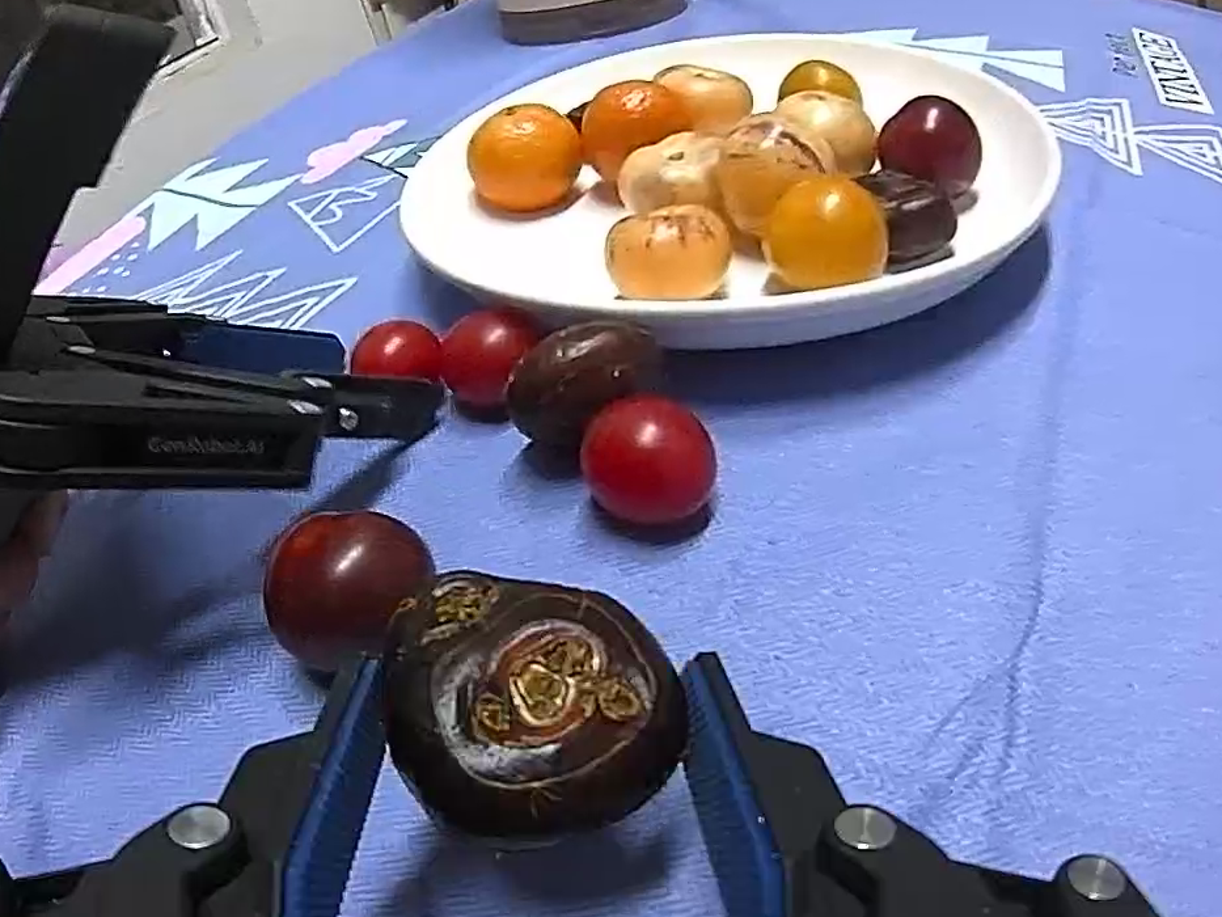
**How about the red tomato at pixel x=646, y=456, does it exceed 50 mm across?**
No

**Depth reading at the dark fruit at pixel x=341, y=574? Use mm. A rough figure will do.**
171

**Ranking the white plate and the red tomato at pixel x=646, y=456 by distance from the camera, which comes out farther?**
white plate

